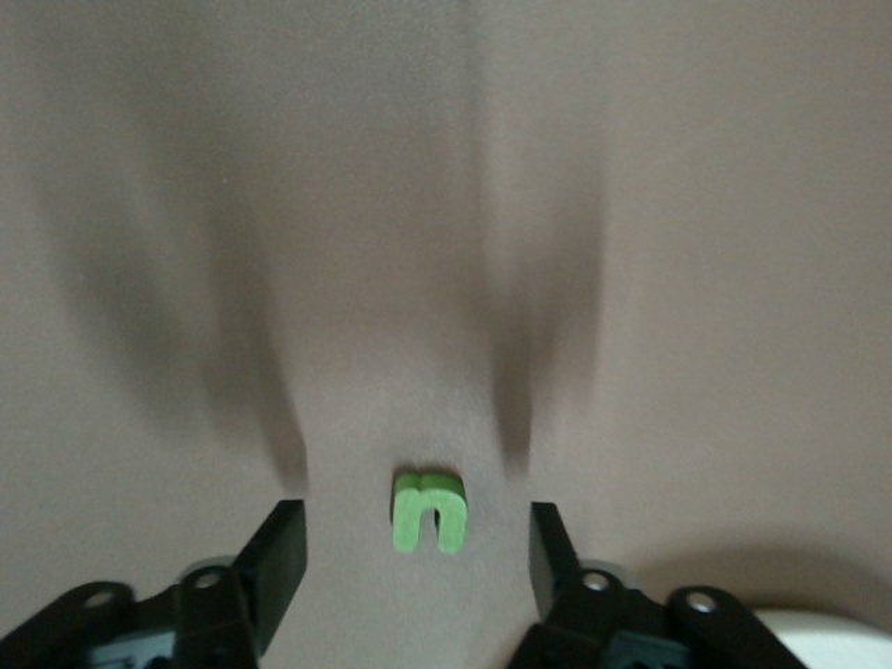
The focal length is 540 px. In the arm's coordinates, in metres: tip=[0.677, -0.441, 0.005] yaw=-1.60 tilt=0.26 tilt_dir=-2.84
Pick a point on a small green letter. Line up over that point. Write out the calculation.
Small green letter: pixel (432, 491)
Going straight down, the gripper lands at: (415, 529)
Offset right in the image: about 0.006 m
Offset up in the image: about 0.014 m
Image right, in the arm's axes = (cos(yaw), sin(yaw)) = (cos(-1.60), sin(-1.60)) = (-0.029, -1.000)
Image up, in the arm's axes = (-sin(yaw), cos(yaw)) = (1.000, -0.029)
Move = offset right * image right + offset up * image up = 0.006 * (-0.029, -1.000) + 0.014 * (1.000, -0.029) = (0.014, -0.006) m
New position = tip + move = (0.677, -0.441) + (0.014, -0.006) = (0.691, -0.447) m
Length of the move = sqrt(0.014^2 + (-0.006)^2) = 0.015 m
Lined up before the move (within 0.02 m)? 0.015 < 0.02, so yes
